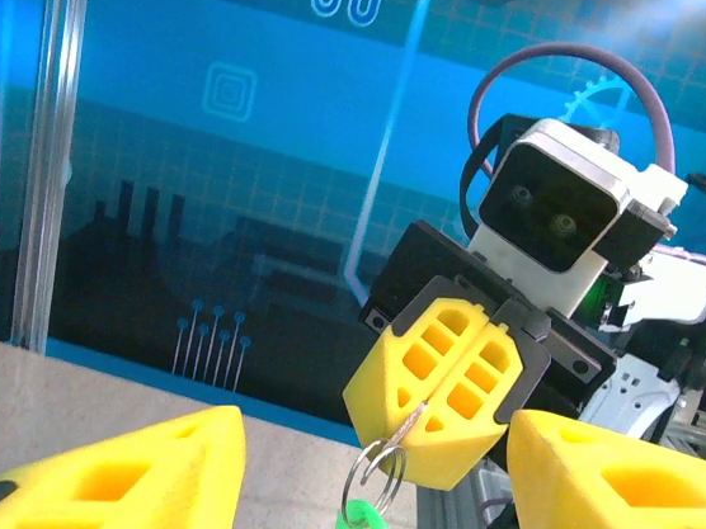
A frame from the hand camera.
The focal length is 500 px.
Out of the spot at pixel [31, 494] and the spot at pixel [513, 12], closest to the camera is the spot at pixel [31, 494].
In the real scene, the spot at pixel [513, 12] and the spot at pixel [31, 494] are separated by 75.4 centimeters, point to point.
Of the spot at pixel [133, 26] and the spot at pixel [640, 470], the one sitting further away is the spot at pixel [133, 26].
The spot at pixel [413, 519] lies at roughly 66.1 centimeters from the camera.
The spot at pixel [80, 71] appears at a camera distance of 75.5 centimeters.
The distance between the lens and the spot at pixel [556, 306] is 20.2 centimeters.
The vector from the spot at pixel [413, 519] to the spot at pixel [640, 470] has a length of 67.0 centimeters.
